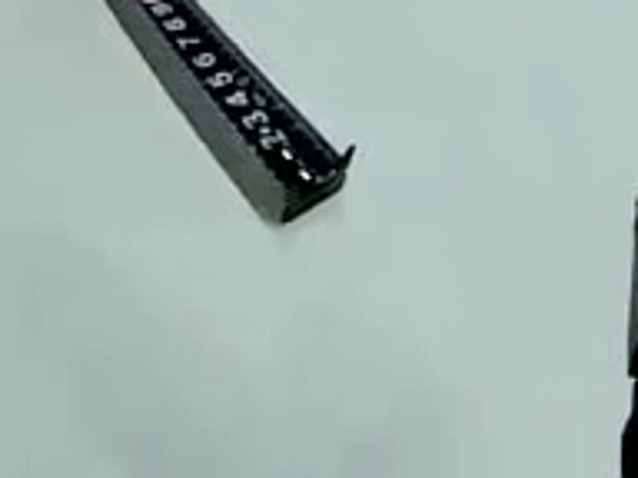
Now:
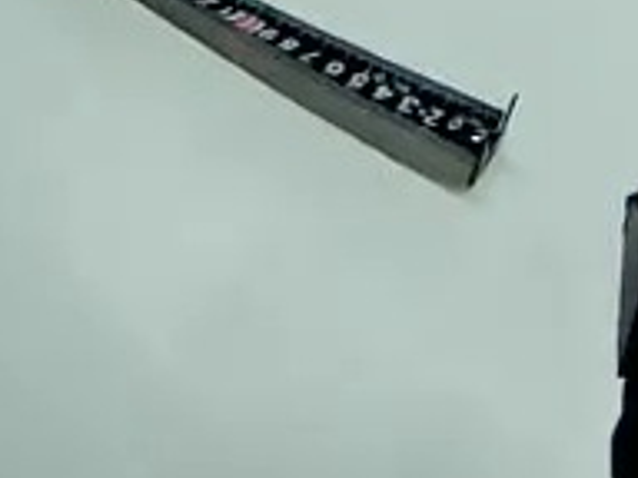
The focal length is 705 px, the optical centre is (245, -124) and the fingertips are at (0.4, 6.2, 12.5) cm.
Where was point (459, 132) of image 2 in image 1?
[290, 164]
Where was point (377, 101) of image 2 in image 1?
[226, 107]
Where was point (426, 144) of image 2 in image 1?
[255, 167]
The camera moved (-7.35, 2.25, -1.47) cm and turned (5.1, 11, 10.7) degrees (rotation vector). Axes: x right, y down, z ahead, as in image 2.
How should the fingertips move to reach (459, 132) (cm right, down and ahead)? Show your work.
Same point in image 1: (290, 164)
Lens distortion: large, but it has little effect on this depth
Corrected for the turn = (290, 164) rotated by (-5.1, -11, -10.7) degrees = (215, 238)
Disparity in x = 215 - 459 = -244 px
Pixels from centre = 215 - 245 = -30 px
Depth = (focal length * move right - pixels from centre * move ahead) / disparity = (705 * (-7.35) - (-30) * (-1.47)) / (-244) = (-5181.75 - 44.1) / (-244) = -5225.85 / (-244) = 21.4 cm
Right of the camera: about 7.1 cm
Down from the camera: about 8.5 cm
From the fingertips = (right, down, depth) - fingertips = (7.1, 8.5, 21.4) - (0.4, 6.2, 12.5) = (6.7, 2.3, 8.9) cm
If I closed now, would that point be between the fingertips? no
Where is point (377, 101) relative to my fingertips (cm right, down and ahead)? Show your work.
Same point in image 1: (226, 107)
Lens distortion: small
Corrected for the turn = (226, 107) rotated by (-5.1, -11, -10.7) degrees = (138, 196)
Disparity in x = 138 - 377 = -239 px
Pixels from centre = 138 - 245 = -107 px
Depth = (focal length * move right - pixels from centre * move ahead) / disparity = (705 * (-7.35) - (-107) * (-1.47)) / (-239) = (-5181.75 - 157.29) / (-239) = -5339.04 / (-239) = 22.3 cm
Right of the camera: about 4.4 cm
Down from the camera: about 7.5 cm
From the fingertips = (right, down, depth) - fingertips = (4.4, 7.5, 22.3) - (0.4, 6.2, 12.5) = (4.0, 1.3, 9.8) cm
If I closed now, would that point be between the fingertips? no
